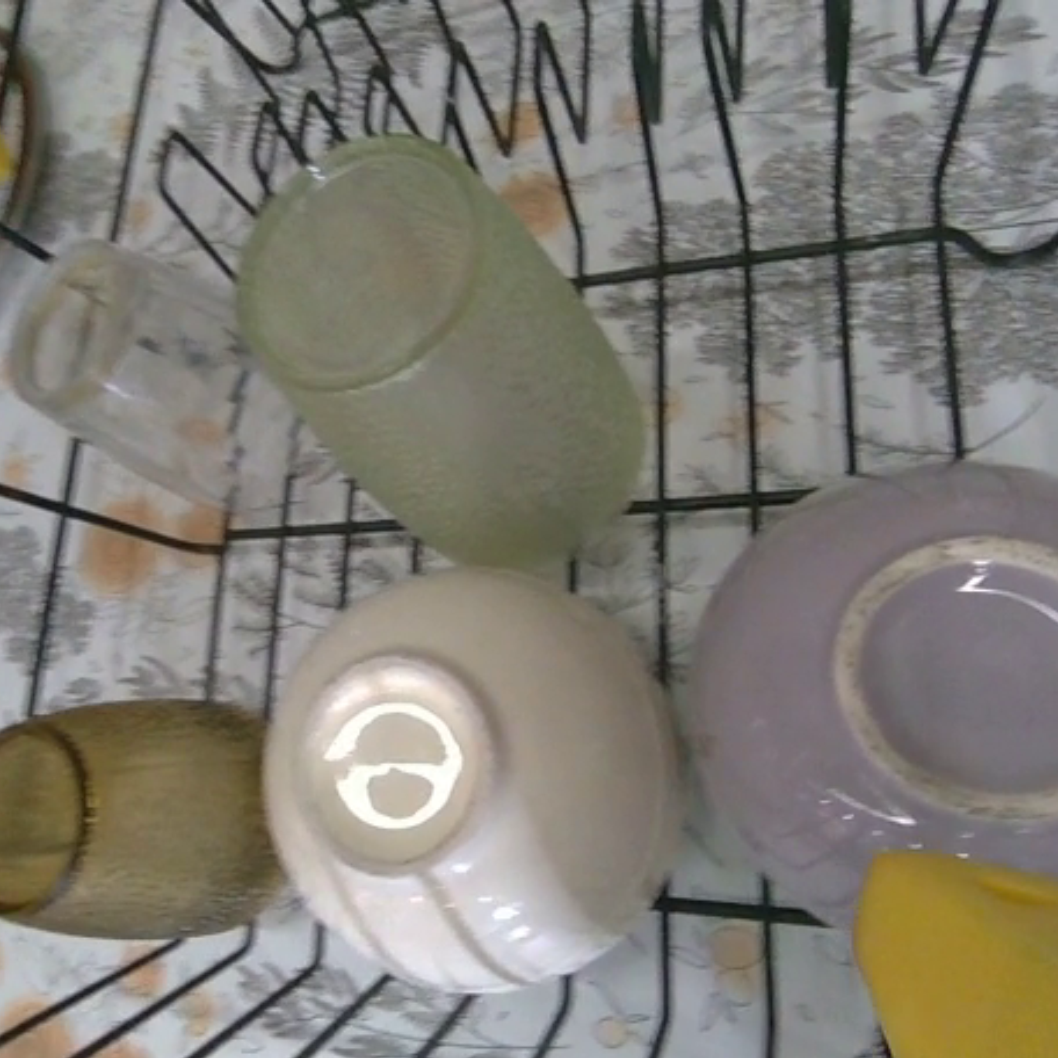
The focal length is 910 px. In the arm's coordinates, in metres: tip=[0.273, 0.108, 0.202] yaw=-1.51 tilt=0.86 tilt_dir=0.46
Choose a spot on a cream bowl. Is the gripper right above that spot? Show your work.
Cream bowl: at (462, 778)
Where the gripper would land: (635, 879)
Offset right in the picture ~ -0.030 m
Offset up in the picture ~ 0.022 m
Picture right, in the arm's axes = (cos(yaw), sin(yaw)) = (cos(-1.51), sin(-1.51)) = (0.061, -0.998)
Picture up, in the arm's axes = (-sin(yaw), cos(yaw)) = (0.998, 0.061)
Move = offset right * picture right + offset up * picture up = -0.030 * (0.061, -0.998) + 0.022 * (0.998, 0.061) = (0.020, 0.031) m
Target = tip + move = (0.273, 0.108) + (0.020, 0.031) = (0.293, 0.139) m
Distance to move = sqrt(0.020**2 + 0.031**2) = 0.037 m
Lined up (within 0.02 m)? 0.037 >= 0.02, so no
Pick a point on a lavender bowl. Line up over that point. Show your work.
Lavender bowl: at (926, 674)
Where the gripper would land: (635, 879)
Offset right in the picture ~ 0.062 m
Offset up in the picture ~ 0.034 m
Picture right, in the arm's axes = (cos(yaw), sin(yaw)) = (cos(-1.51), sin(-1.51)) = (0.061, -0.998)
Picture up, in the arm's axes = (-sin(yaw), cos(yaw)) = (0.998, 0.061)
Move = offset right * picture right + offset up * picture up = 0.062 * (0.061, -0.998) + 0.034 * (0.998, 0.061) = (0.038, -0.060) m
Target = tip + move = (0.273, 0.108) + (0.038, -0.060) = (0.311, 0.048) m
Distance to move = sqrt(0.038**2 + (-0.060)**2) = 0.071 m
Lined up already (within 0.02 m)? 0.071 >= 0.02, so no
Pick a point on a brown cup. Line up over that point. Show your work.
Brown cup: at (103, 817)
Where the gripper would land: (635, 879)
Offset right in the picture ~ -0.123 m
Offset up in the picture ~ 0.017 m
Picture right, in the arm's axes = (cos(yaw), sin(yaw)) = (cos(-1.51), sin(-1.51)) = (0.061, -0.998)
Picture up, in the arm's axes = (-sin(yaw), cos(yaw)) = (0.998, 0.061)
Move = offset right * picture right + offset up * picture up = -0.123 * (0.061, -0.998) + 0.017 * (0.998, 0.061) = (0.009, 0.124) m
Target = tip + move = (0.273, 0.108) + (0.009, 0.124) = (0.282, 0.232) m
Distance to move = sqrt(0.009**2 + 0.124**2) = 0.124 m
Lined up already (within 0.02 m)? 0.124 >= 0.02, so no
